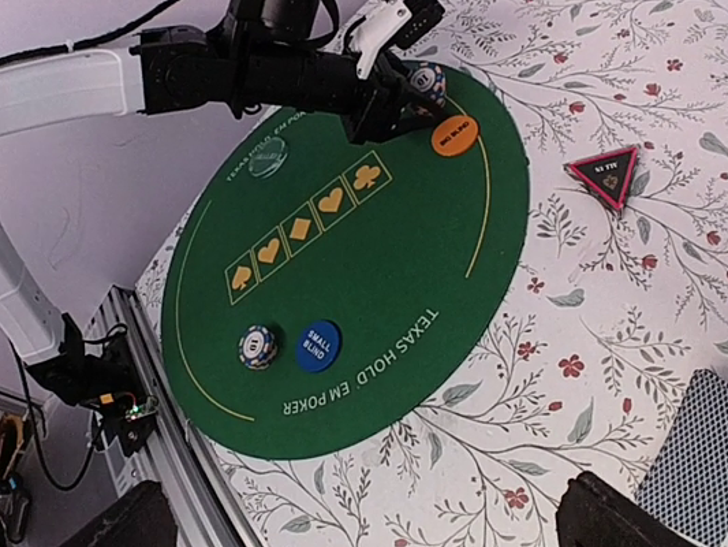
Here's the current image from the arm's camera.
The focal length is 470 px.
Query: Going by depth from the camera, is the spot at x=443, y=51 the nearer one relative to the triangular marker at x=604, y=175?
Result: no
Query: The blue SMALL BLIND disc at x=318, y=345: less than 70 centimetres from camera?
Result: yes
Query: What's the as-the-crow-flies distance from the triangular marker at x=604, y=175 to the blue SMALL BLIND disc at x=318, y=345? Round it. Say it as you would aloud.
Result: twenty-eight centimetres
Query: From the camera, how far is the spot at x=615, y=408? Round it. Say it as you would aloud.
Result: twenty-six centimetres
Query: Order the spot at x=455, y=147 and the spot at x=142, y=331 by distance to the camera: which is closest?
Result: the spot at x=455, y=147
